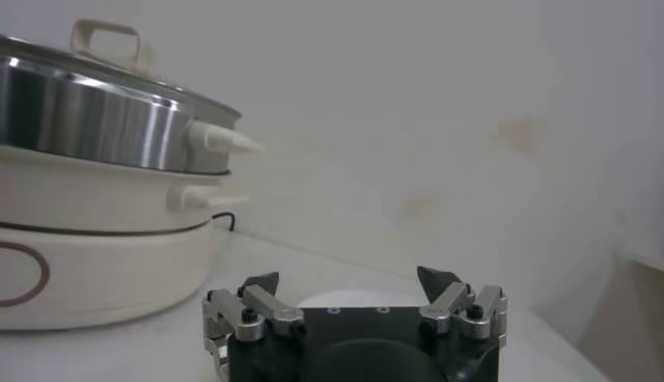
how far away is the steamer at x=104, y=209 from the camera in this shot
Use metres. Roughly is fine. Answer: 0.28 m
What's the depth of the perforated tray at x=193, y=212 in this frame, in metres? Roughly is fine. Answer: no perforated tray in this image
